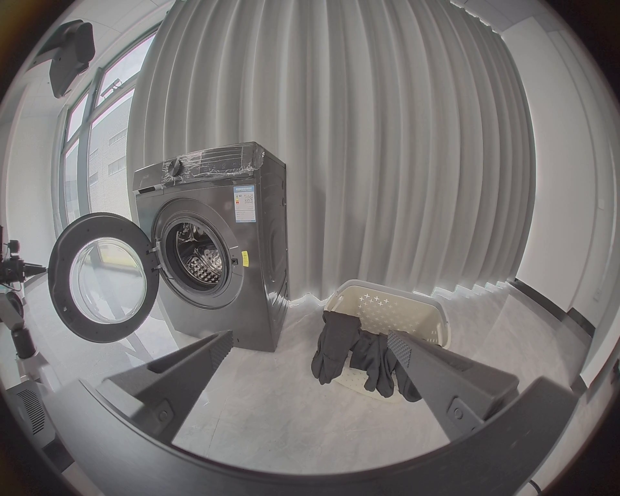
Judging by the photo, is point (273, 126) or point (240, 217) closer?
point (240, 217)

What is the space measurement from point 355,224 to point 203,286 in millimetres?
838

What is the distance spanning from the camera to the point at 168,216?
1.651 feet

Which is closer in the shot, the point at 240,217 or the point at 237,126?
the point at 240,217

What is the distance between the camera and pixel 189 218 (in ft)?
1.639

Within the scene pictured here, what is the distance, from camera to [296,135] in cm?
76.6

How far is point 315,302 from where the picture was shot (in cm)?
107.9

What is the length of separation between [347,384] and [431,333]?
36.2 centimetres

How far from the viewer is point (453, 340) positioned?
66.1cm

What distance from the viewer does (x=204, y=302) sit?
61.5cm

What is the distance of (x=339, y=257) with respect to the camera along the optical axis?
3.424 feet

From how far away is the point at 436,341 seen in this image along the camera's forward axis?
0.407m

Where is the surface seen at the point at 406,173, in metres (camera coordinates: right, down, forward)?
(0.520, -0.405, 0.793)

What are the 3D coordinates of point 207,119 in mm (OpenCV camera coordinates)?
(-608, -755, 739)

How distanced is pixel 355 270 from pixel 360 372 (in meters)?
0.632

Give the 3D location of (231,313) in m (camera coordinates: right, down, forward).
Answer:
(-0.317, 0.261, 0.608)

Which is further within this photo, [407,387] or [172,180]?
[172,180]

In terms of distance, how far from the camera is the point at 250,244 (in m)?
0.509

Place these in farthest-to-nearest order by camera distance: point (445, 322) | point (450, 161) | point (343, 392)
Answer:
point (450, 161)
point (343, 392)
point (445, 322)

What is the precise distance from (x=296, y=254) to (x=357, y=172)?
572mm

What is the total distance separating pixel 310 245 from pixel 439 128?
107.5cm

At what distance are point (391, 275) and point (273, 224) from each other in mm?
788

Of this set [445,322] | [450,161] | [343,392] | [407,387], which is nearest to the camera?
[407,387]
